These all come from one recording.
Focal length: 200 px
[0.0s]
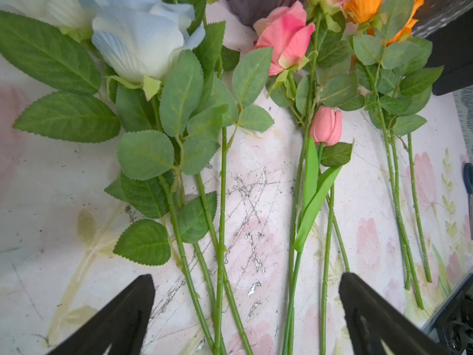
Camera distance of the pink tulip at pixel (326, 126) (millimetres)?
220
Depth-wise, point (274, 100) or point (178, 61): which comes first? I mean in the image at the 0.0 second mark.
point (178, 61)
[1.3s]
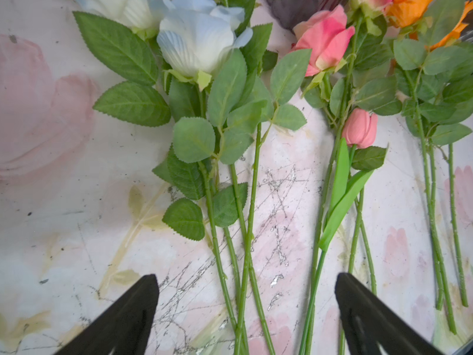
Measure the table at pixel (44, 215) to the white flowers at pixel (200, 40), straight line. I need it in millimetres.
171
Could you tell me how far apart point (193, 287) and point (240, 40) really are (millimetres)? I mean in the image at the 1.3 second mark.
204
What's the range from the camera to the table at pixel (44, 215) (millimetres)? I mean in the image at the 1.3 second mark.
163
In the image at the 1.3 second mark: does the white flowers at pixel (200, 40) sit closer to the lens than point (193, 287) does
Yes
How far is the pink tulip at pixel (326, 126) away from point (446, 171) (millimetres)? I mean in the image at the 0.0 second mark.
414
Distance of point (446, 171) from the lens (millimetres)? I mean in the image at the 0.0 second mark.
416
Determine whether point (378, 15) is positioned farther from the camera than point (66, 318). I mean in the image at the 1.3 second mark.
Yes
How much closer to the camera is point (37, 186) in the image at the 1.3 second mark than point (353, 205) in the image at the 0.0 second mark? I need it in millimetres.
122
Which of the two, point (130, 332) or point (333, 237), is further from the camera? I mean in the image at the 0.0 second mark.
point (333, 237)
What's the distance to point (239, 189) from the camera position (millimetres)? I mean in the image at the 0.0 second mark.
217
